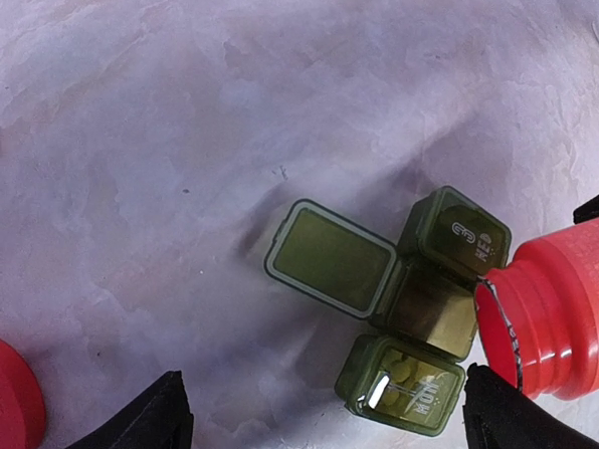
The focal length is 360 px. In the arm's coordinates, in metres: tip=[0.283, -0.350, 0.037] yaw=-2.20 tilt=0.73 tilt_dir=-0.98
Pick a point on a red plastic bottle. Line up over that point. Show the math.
Red plastic bottle: pixel (561, 312)
Going straight down, the gripper lands at: (302, 371)
Gap right in the picture ≈ 0.048 m
Gap up in the picture ≈ 0.020 m
Picture right, in the arm's axes = (cos(yaw), sin(yaw)) = (cos(-2.20), sin(-2.20)) = (-0.589, -0.808)
Picture up, in the arm's axes = (-sin(yaw), cos(yaw)) = (0.808, -0.589)
Move = gap right × picture right + gap up × picture up = 0.048 × (-0.589, -0.808) + 0.020 × (0.808, -0.589) = (-0.012, -0.051) m
Target = tip + move = (0.283, -0.350) + (-0.012, -0.051) = (0.271, -0.401) m
Distance to move = √((-0.012)² + (-0.051)²) = 0.052 m
Lined up to begin with (within 0.02 m)? 0.052 ≥ 0.02, so no
